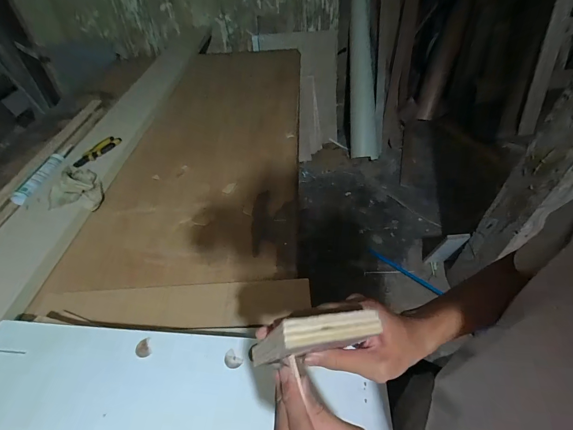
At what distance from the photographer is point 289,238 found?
0.80m

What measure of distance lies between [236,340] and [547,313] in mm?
455

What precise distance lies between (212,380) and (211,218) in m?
0.46

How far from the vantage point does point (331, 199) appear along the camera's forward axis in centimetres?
219.0

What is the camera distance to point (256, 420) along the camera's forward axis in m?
0.46

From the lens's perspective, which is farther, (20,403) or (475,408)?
(20,403)

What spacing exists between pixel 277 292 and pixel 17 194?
0.92m

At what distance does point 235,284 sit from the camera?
68.8 centimetres

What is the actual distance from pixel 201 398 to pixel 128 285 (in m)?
0.37

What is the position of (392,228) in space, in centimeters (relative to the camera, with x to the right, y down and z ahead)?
(75.3, 9.5, 202.9)

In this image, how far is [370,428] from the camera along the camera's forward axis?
435 millimetres

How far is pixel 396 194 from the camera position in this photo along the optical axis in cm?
230.9

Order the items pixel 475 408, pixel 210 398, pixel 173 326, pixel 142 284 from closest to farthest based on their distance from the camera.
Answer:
pixel 475 408, pixel 210 398, pixel 173 326, pixel 142 284

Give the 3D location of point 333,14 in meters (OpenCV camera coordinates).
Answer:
(0.346, -1.464, 2.095)

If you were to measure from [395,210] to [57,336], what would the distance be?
6.760ft

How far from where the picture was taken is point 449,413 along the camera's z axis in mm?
356

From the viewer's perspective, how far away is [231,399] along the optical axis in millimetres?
477

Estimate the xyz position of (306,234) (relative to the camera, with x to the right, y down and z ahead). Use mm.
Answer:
(133, 130, 1940)

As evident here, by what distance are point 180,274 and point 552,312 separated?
692mm

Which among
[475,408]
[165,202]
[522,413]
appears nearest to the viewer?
[522,413]

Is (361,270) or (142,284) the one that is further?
(361,270)

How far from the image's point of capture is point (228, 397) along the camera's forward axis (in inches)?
18.85

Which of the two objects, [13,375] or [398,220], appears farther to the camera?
[398,220]
